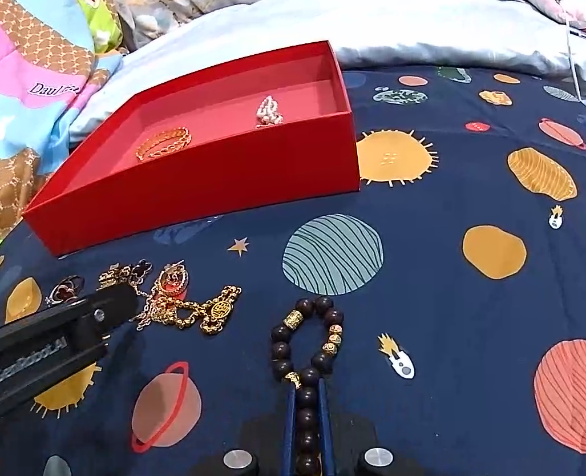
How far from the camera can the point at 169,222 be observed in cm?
21.8

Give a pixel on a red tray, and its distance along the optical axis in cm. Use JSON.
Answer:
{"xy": [214, 188], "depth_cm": 20.0}

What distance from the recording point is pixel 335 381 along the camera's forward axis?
12.4 centimetres

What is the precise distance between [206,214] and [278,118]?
12.2cm

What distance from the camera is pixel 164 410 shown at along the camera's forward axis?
0.425 feet

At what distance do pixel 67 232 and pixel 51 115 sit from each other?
1.168ft

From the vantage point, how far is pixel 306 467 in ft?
0.32

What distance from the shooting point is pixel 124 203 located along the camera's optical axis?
0.20m

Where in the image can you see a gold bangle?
(164, 143)

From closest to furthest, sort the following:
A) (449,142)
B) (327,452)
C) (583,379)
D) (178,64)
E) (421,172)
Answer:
(327,452)
(583,379)
(421,172)
(449,142)
(178,64)

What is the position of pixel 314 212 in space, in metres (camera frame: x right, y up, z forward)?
(0.012, 0.014, 0.195)

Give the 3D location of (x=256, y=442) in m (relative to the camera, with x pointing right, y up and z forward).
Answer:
(-0.009, -0.049, 0.076)

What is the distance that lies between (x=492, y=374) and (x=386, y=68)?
0.37m

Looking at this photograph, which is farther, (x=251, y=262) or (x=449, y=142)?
(x=449, y=142)

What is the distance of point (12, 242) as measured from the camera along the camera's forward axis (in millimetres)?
310

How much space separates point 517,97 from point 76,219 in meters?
0.41

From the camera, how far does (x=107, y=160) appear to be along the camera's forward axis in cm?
32.7

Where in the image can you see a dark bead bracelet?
(305, 353)

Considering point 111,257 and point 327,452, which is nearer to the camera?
point 327,452

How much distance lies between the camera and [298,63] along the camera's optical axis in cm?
36.4

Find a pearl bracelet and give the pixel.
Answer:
[270, 112]
